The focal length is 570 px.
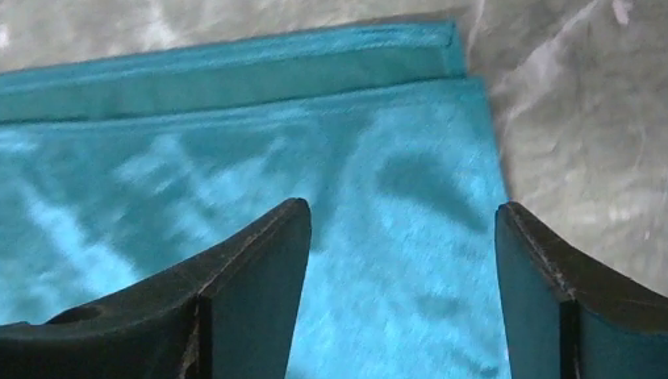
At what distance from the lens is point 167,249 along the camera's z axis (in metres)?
0.263

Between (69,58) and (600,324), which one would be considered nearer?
(600,324)

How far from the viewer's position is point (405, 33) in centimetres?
20.6

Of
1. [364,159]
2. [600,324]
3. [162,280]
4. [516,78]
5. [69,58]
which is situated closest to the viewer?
[600,324]

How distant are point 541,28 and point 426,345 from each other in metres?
0.131

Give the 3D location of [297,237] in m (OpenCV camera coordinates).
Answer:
(-0.008, 0.012, 0.146)

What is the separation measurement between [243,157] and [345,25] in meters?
0.068

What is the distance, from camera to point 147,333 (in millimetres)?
72

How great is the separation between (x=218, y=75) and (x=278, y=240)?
13.0 centimetres

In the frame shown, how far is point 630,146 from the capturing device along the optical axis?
7.41 inches

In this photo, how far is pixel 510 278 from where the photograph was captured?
4.79 inches

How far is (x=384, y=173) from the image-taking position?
0.222 metres

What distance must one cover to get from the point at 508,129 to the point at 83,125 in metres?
0.182

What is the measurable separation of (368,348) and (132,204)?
11.9cm

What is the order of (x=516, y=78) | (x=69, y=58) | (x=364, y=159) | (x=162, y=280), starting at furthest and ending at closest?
(x=69, y=58) > (x=364, y=159) > (x=516, y=78) > (x=162, y=280)

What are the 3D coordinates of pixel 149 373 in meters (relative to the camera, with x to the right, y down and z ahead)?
(-0.021, 0.021, 0.071)

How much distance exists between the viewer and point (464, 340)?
0.225 meters

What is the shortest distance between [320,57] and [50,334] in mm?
168

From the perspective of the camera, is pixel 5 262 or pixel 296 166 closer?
pixel 296 166

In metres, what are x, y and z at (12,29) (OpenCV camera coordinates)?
(-0.139, -0.070, 0.267)

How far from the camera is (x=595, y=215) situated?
0.648ft

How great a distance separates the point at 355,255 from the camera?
0.766 ft

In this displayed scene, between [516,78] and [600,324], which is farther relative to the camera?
[516,78]
